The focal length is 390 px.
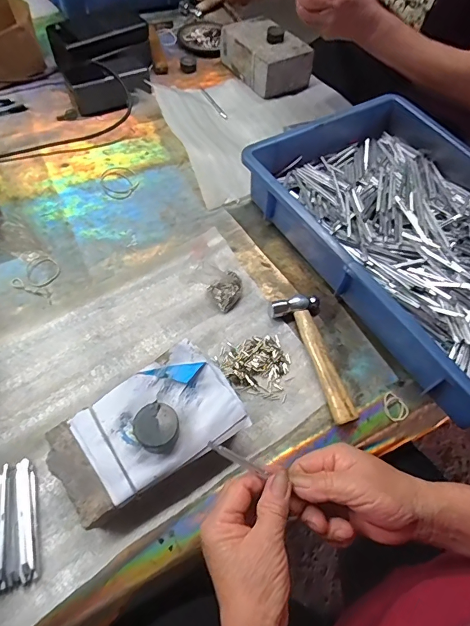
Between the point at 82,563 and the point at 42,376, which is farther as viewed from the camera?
the point at 42,376

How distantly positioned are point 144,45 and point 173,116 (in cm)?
17.6

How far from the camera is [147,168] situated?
1.924 ft

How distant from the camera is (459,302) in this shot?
438 mm

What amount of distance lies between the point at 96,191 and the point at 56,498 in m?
0.392

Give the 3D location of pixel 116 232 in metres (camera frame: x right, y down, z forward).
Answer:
(-0.157, -0.107, 0.520)

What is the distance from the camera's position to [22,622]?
0.303 meters

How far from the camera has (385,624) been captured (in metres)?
0.287

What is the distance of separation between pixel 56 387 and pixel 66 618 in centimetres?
19.4

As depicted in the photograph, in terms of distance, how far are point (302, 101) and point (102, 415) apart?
0.619 meters

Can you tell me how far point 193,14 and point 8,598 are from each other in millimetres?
972

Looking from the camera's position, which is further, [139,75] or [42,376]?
[139,75]

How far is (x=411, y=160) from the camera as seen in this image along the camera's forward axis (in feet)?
1.877

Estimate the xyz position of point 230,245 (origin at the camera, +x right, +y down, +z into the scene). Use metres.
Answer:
(-0.006, -0.090, 0.526)

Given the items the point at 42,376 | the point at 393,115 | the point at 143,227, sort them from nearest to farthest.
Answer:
the point at 42,376 → the point at 143,227 → the point at 393,115

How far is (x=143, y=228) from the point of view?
0.530 meters

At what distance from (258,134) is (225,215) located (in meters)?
0.189

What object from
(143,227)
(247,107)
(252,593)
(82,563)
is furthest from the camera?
(247,107)

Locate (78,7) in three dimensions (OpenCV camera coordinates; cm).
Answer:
(-29.5, -57.9, 74.4)

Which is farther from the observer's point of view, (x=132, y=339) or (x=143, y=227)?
(x=143, y=227)

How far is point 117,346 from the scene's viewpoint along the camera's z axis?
16.75 inches

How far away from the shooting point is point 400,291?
446 mm

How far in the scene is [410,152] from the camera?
1.903 ft
